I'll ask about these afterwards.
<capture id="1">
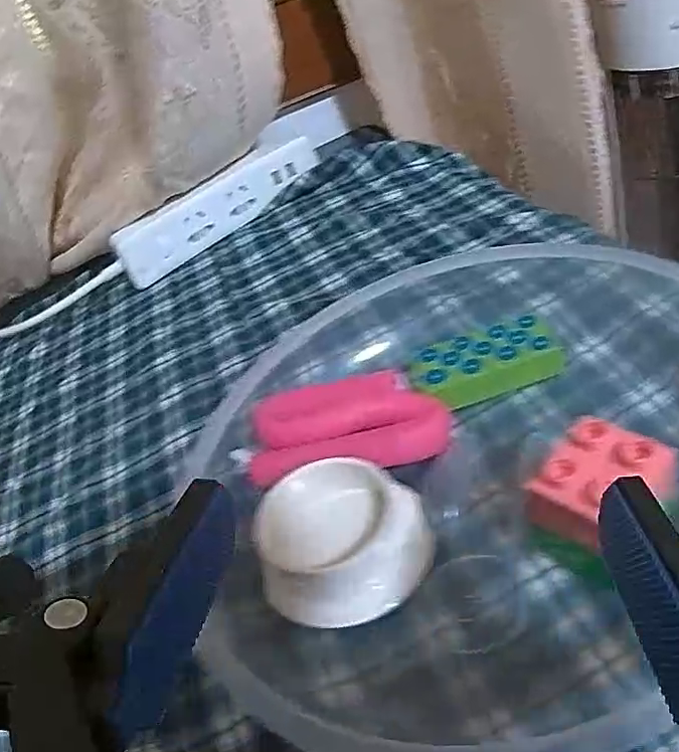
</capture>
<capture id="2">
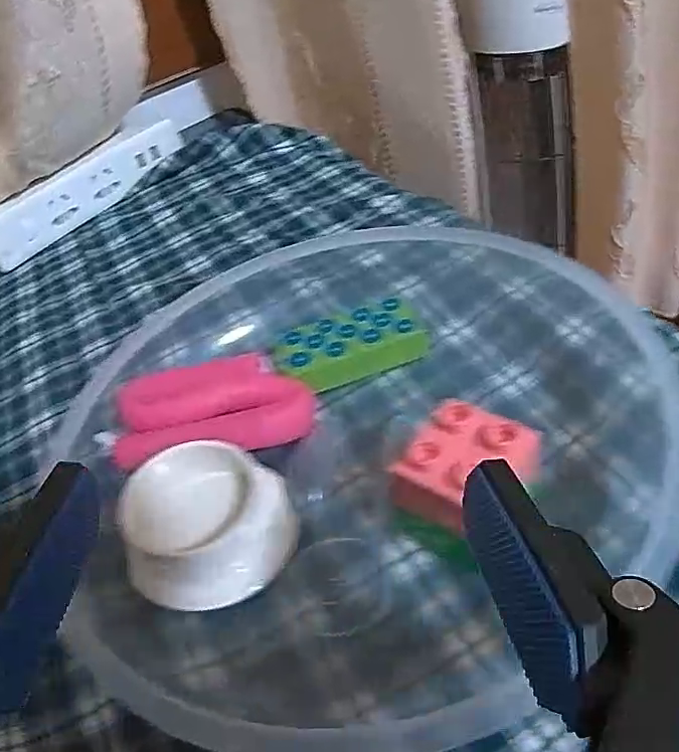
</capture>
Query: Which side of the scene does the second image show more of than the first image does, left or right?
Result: Right.
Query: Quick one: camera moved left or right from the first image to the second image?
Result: Right.
